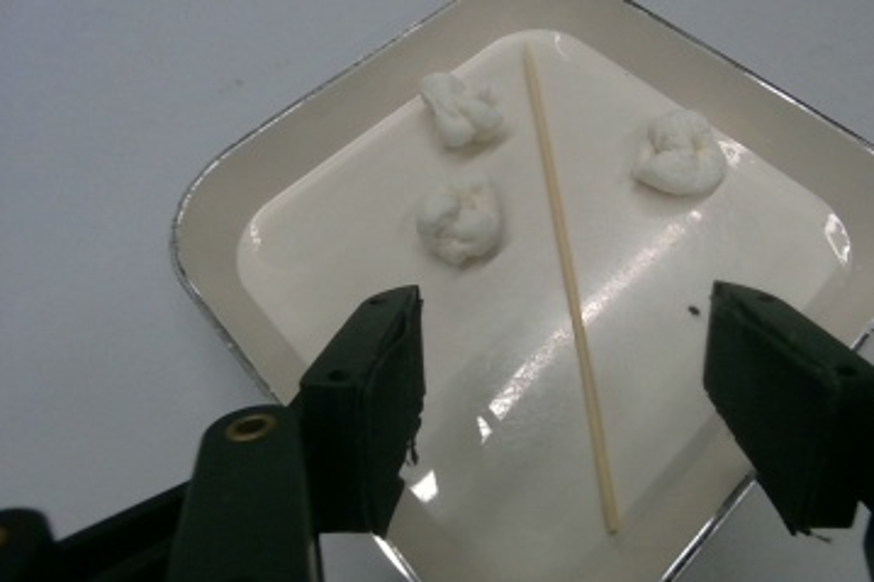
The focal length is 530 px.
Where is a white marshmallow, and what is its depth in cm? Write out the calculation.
Location: (680, 164)
Opposite edges: (669, 194), (701, 118)
Size in pixels = sqrt((701 - 669)^2 + (194 - 118)^2) = 82 px
Actual size: about 2.4 cm
Depth = focal length * actual size / size in pixels = 530 * 2.4 / 82 = 15.5 cm
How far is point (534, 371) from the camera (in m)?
0.133
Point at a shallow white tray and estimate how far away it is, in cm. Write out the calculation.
Location: (293, 225)
Opposite edges: (392, 45), (744, 484)
Size in pixels = sqrt((744 - 392)^2 + (484 - 45)^2) = 563 px
Actual size: about 15.4 cm
Depth = focal length * actual size / size in pixels = 530 * 15.4 / 563 = 14.5 cm
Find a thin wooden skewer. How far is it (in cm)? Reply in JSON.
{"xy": [607, 488], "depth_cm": 12.0}
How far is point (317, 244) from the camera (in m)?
0.151
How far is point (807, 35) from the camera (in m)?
0.182
